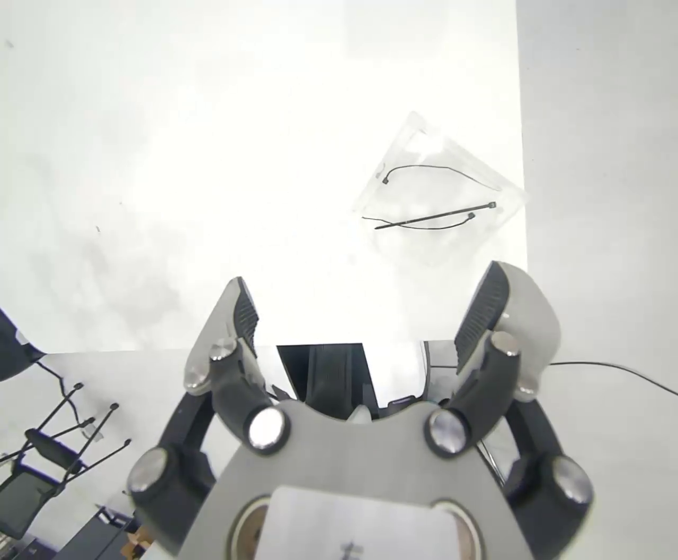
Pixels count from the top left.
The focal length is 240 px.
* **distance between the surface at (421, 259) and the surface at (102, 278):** 49.5 centimeters
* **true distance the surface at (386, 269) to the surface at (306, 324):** 12.9 centimeters
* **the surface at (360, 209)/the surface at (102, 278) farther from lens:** The surface at (102, 278)
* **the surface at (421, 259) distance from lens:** 22.2 centimeters
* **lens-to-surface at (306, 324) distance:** 29.2 centimeters
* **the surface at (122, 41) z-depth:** 22.7 centimeters
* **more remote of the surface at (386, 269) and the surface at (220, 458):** The surface at (220, 458)
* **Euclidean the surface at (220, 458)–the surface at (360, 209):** 278.1 centimeters
